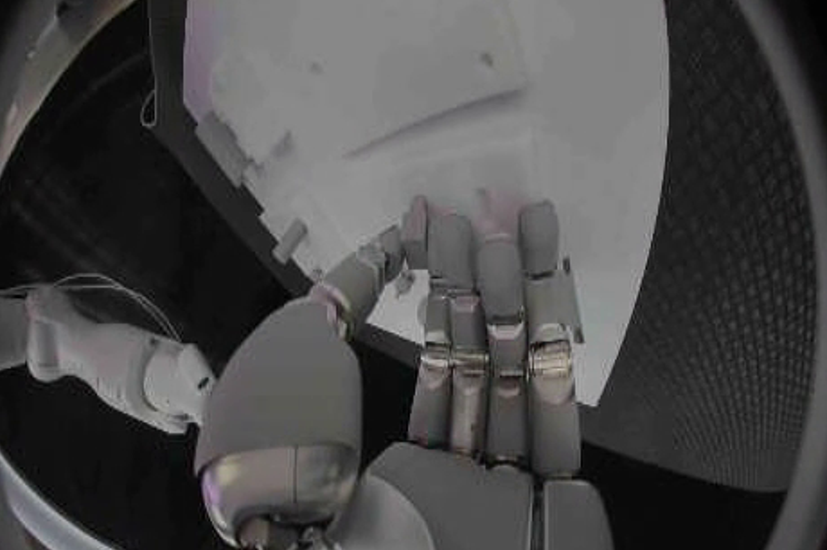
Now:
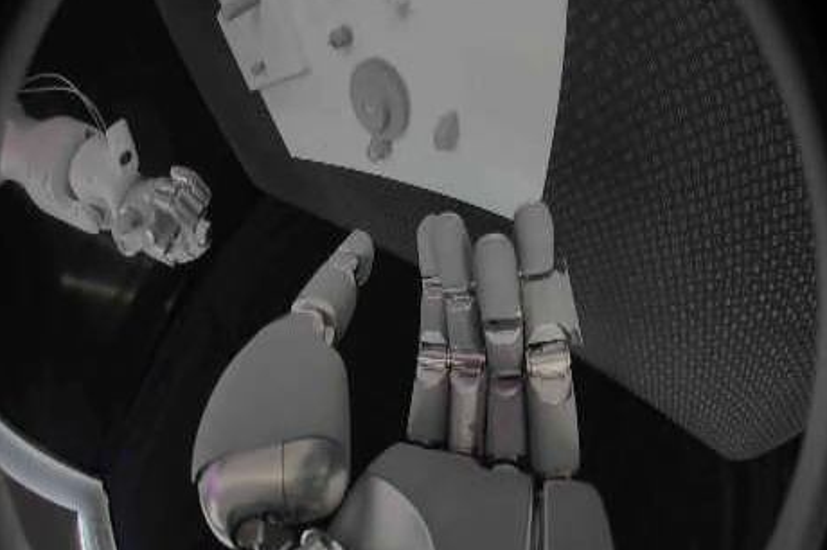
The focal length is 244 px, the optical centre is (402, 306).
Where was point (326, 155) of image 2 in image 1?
[392, 328]
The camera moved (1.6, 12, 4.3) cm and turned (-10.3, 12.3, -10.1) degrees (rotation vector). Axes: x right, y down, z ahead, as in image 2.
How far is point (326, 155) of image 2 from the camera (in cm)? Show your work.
In image 1: (392, 328)
Lens distortion: too large to triangulate
Estimated depth ≈ 30.1 cm
